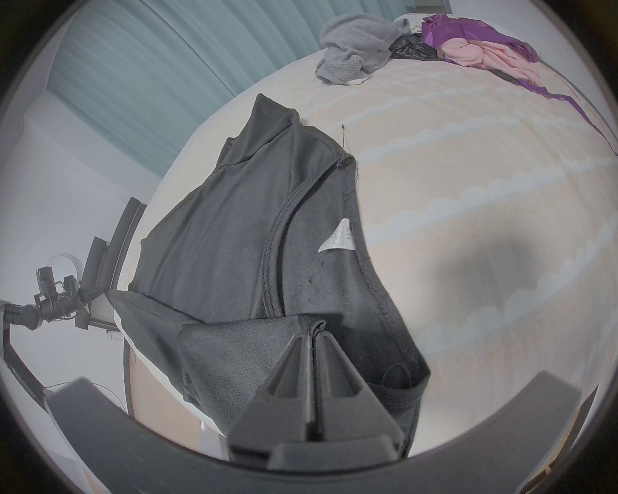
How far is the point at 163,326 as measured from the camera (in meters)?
0.17

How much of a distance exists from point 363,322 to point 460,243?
7.8 cm

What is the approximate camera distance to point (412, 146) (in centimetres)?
12.0

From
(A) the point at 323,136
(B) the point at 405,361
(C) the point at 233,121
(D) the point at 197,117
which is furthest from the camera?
(D) the point at 197,117

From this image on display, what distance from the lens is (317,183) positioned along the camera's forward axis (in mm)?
142

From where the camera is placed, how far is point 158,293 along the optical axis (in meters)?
0.22

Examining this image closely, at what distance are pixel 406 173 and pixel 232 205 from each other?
0.616ft

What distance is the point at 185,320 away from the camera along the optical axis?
0.15 m

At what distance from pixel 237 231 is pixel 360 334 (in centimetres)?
14.8

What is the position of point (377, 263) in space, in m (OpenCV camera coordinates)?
(0.045, 0.011, 0.102)

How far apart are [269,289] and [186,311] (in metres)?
0.13

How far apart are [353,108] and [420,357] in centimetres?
26.3

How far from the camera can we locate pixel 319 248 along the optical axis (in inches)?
4.64

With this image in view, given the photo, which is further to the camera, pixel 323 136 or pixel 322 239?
pixel 323 136

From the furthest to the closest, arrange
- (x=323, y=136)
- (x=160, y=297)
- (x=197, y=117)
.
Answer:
(x=197, y=117)
(x=160, y=297)
(x=323, y=136)

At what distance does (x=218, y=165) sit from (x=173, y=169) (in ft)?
2.25

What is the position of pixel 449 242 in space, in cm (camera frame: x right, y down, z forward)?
(8.8, -0.3, 8.5)

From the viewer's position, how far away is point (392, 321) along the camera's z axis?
0.08 m

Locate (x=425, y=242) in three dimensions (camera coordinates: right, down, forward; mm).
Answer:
(75, -3, 93)

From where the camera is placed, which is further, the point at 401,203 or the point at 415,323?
the point at 401,203

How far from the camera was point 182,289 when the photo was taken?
182mm

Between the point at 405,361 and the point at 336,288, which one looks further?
the point at 336,288

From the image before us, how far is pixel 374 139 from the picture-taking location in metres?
0.14
